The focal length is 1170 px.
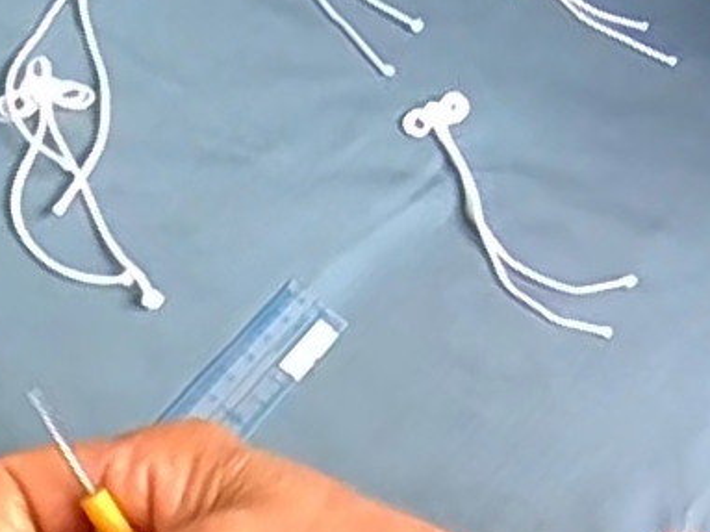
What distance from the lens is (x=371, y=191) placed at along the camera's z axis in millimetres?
456

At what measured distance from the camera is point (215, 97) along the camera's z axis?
0.480 meters

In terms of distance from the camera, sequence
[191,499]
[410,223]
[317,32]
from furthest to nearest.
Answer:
[317,32], [410,223], [191,499]

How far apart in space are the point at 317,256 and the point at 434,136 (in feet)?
0.245

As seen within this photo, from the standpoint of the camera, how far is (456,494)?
39.1 centimetres

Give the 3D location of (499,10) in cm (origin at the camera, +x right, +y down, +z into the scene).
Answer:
(6.5, -11.3, 52.0)

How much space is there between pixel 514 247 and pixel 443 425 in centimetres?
8.0

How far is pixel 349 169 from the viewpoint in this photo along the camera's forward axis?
460 mm

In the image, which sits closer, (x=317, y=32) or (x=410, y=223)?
(x=410, y=223)

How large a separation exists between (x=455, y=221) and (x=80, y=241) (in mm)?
139

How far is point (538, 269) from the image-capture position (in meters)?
0.438

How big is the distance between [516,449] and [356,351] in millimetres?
67

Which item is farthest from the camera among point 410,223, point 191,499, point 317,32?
point 317,32

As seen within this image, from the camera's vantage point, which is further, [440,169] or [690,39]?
[690,39]

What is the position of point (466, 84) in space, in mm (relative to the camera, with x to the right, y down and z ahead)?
(46, -75, 484)

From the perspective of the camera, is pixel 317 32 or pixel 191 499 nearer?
pixel 191 499

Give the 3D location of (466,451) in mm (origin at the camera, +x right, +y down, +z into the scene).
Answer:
(38, 64, 400)

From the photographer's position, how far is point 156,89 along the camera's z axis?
482 mm

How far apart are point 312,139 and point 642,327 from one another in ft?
0.486

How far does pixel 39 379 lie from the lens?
399 mm

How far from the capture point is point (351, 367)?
417mm

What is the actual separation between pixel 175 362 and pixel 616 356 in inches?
6.17

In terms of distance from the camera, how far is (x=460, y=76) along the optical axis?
0.486 meters
